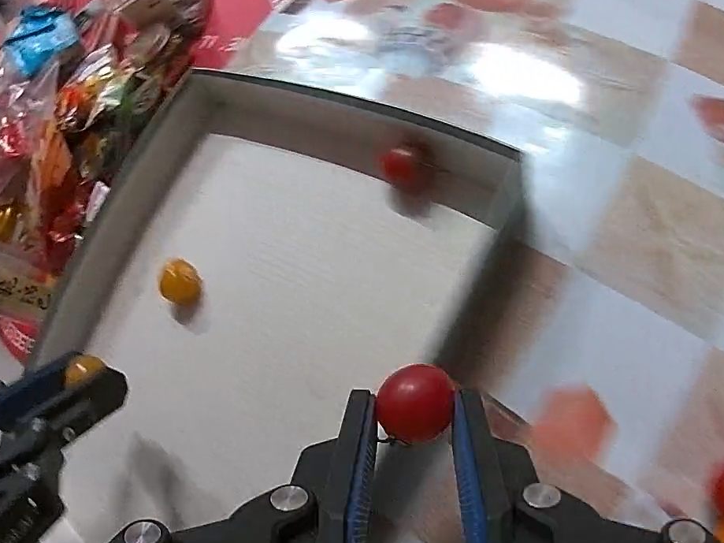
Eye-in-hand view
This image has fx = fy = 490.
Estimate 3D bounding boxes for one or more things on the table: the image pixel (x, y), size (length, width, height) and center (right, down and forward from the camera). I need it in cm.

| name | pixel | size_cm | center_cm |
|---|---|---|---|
| brown round fruit | [180, 282] | [2.1, 1.8, 2.4] | [-9.0, 0.7, 24.0] |

